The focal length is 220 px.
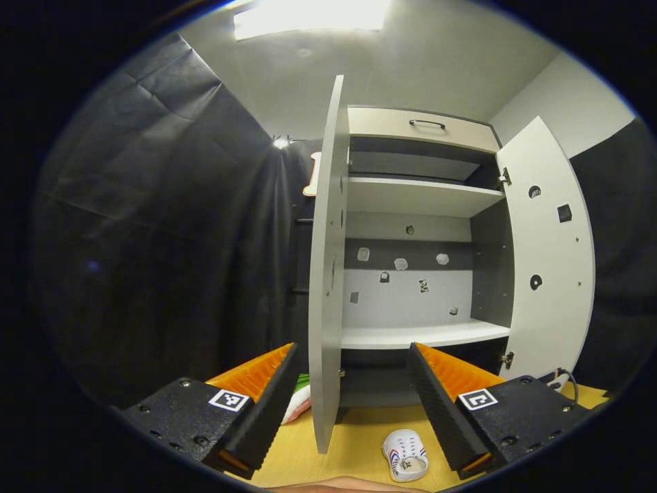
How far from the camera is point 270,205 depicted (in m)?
1.04

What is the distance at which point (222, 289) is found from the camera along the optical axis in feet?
2.33

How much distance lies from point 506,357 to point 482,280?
321 mm

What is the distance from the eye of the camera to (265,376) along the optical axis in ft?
0.34

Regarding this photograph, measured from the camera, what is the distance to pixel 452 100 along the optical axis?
1.25 metres

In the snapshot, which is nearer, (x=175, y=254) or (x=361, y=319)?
(x=175, y=254)

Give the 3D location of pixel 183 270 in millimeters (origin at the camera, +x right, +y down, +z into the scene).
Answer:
(-419, 73, 523)

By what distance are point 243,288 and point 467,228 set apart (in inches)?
37.65

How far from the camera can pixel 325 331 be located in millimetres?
229

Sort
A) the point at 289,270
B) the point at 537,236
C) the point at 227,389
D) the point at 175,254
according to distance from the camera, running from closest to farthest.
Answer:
the point at 227,389 < the point at 537,236 < the point at 175,254 < the point at 289,270

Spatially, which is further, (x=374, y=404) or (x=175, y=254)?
(x=175, y=254)

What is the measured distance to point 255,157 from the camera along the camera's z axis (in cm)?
90.1

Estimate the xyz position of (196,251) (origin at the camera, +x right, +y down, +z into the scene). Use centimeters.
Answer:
(-40.7, 1.6, 58.7)

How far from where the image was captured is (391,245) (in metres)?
0.73

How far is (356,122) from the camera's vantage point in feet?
1.84

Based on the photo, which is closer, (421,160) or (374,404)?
(374,404)

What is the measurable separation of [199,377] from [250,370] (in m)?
0.68

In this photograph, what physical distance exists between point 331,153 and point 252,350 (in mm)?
954

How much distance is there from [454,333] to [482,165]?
25.10 inches

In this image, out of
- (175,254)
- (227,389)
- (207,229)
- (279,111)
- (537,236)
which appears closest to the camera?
(227,389)

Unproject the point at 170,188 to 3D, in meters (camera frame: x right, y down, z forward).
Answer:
(-0.429, -0.174, 0.456)

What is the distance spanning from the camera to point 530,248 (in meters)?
0.35

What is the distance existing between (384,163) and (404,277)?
17.97 inches
